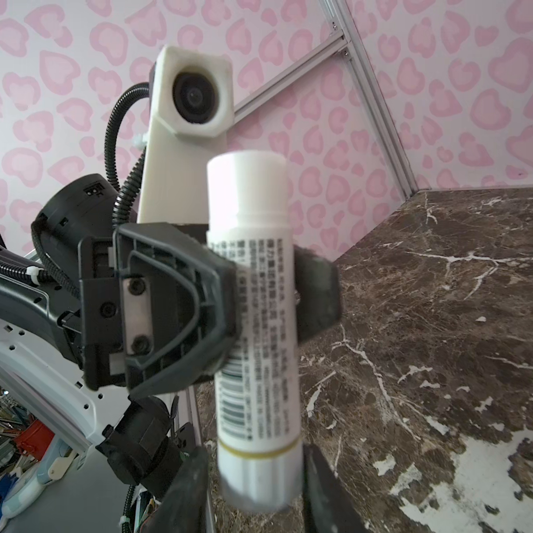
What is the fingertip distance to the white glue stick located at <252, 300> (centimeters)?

4.6

